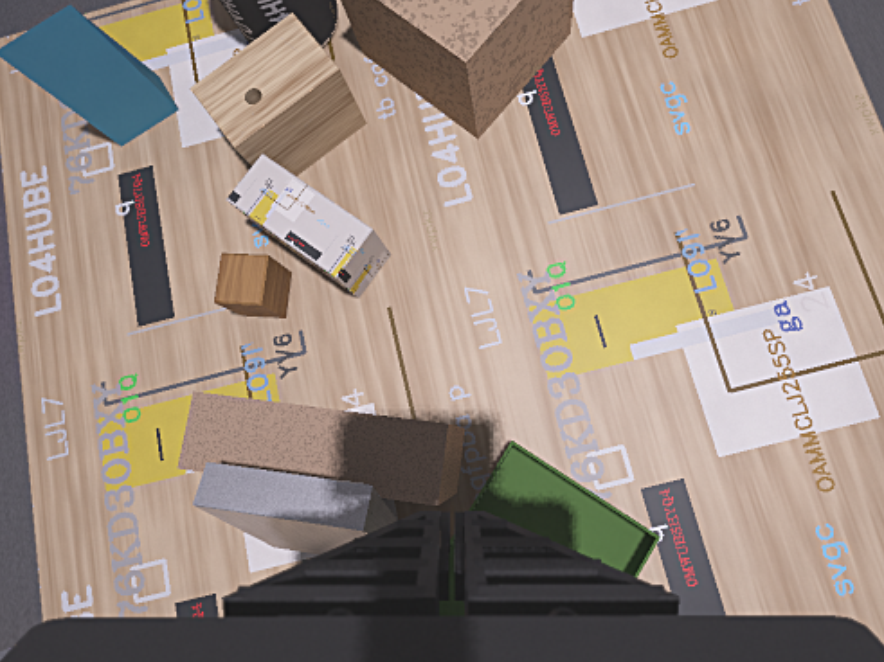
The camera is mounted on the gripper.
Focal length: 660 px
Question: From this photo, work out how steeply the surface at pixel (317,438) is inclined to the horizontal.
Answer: 0 deg

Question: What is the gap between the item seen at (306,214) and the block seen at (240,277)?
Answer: 1.1 centimetres

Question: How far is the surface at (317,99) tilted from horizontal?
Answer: 89 deg

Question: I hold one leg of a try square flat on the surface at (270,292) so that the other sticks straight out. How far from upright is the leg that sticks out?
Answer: 88 deg

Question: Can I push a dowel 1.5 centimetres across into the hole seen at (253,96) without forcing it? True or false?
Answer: false

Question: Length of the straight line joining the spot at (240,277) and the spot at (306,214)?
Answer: 5.3 centimetres

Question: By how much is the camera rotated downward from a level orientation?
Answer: 78 deg

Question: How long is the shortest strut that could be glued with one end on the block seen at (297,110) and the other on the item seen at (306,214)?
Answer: 0.4 centimetres

